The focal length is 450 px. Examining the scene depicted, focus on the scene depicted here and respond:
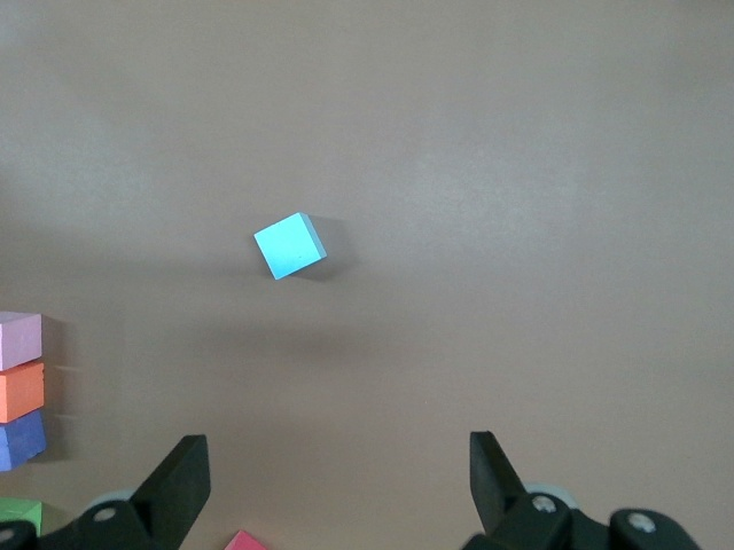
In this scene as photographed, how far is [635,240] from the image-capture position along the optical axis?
54.8cm

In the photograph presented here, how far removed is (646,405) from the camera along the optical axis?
1.861 ft

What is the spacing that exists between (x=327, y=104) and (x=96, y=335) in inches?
17.05

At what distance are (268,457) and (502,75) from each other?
1.899 feet

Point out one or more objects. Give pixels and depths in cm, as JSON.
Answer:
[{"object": "loose blue block", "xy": [289, 246], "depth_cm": 50.7}]

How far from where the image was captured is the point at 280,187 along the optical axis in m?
0.563

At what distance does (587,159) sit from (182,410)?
2.025 ft

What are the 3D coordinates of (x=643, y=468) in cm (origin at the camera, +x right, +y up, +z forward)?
(35.9, -25.1, 57.6)

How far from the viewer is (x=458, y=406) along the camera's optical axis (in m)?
0.580

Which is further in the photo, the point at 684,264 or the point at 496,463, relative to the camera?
the point at 684,264

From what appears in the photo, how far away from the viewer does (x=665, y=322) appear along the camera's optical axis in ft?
1.823

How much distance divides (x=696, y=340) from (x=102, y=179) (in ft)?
2.593

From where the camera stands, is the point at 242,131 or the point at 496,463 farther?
the point at 242,131

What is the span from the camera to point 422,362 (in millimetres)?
576

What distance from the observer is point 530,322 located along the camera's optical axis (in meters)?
0.564

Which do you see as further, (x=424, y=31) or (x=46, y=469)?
(x=46, y=469)

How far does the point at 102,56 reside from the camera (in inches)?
22.01

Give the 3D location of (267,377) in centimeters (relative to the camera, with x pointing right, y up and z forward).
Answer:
(-13.5, -13.4, 58.8)
